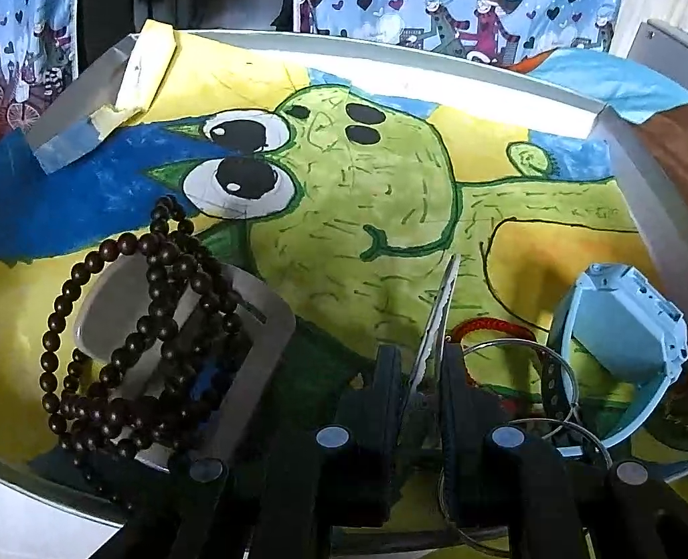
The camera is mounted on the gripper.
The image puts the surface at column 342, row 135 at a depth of 22 cm.
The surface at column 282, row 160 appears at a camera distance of 20 cm.
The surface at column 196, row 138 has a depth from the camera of 20 cm.
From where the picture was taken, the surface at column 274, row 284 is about 15 cm away.
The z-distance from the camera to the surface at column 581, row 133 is 25 cm.
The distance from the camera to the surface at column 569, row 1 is 53 cm.
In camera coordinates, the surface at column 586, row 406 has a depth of 13 cm.
